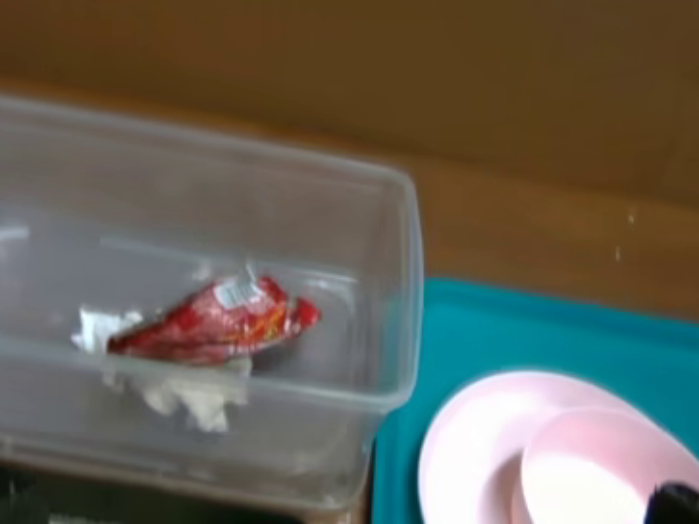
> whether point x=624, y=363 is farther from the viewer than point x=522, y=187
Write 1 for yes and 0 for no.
0
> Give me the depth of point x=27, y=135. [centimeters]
41
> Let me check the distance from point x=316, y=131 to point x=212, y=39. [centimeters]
13
